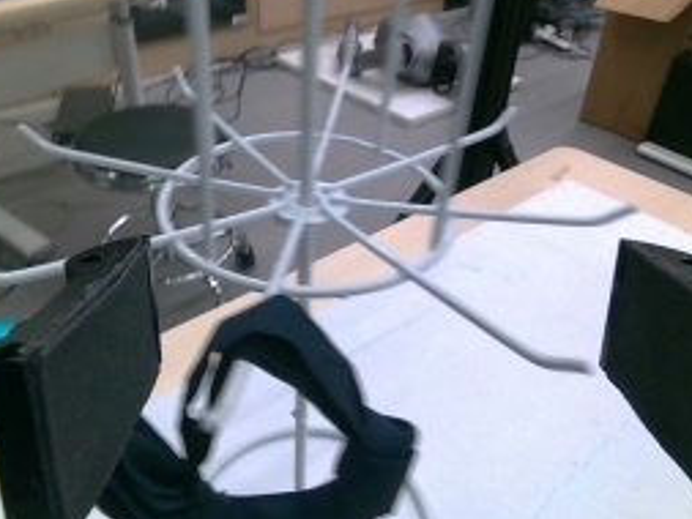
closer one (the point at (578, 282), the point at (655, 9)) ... point at (578, 282)
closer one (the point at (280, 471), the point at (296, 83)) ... point at (280, 471)
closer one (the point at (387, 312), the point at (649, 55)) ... point at (387, 312)
